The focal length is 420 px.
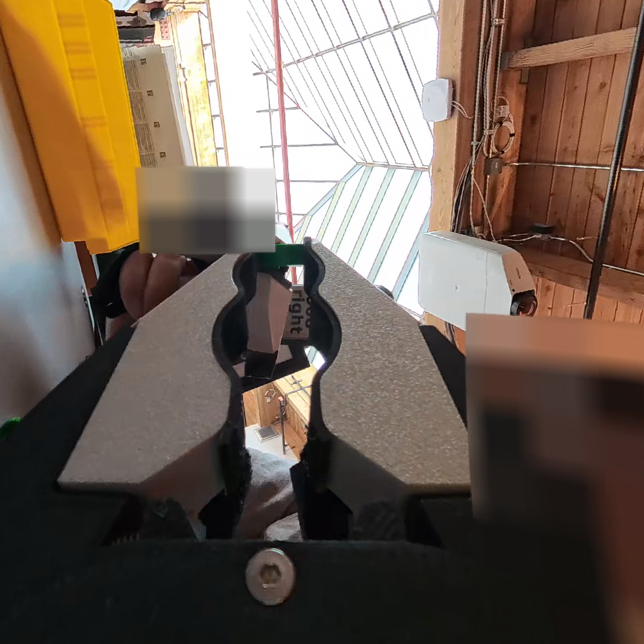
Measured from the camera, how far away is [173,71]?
739 mm

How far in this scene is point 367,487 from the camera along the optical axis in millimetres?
71

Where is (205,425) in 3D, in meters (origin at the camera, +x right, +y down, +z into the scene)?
(-0.021, 0.017, 0.073)

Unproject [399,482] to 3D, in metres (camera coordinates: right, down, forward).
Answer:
(0.011, 0.023, 0.068)

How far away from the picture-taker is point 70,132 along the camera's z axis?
1.340ft

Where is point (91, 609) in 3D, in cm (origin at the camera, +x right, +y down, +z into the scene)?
(-2.6, 3.2, 4.9)

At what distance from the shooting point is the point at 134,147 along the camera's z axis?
442 mm

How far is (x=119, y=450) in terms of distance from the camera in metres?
0.068

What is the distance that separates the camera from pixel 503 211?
3.134m

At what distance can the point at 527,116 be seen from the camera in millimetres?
2859

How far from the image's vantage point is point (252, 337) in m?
0.189

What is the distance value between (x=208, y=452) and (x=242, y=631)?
0.027 metres

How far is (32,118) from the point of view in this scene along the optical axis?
388 mm
